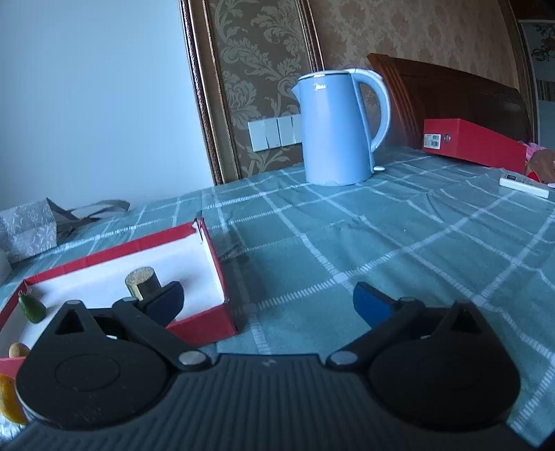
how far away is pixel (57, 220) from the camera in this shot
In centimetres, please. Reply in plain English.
I'd say 46.3 centimeters.

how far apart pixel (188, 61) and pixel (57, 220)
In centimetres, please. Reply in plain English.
About 54.6 centimeters.

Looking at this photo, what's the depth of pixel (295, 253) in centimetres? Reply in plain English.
Looks like 30.1 centimeters.

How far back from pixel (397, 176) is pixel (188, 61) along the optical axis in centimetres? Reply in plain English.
Roughly 11.2 centimeters.

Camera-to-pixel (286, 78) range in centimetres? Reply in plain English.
Maybe 70.9 centimeters.

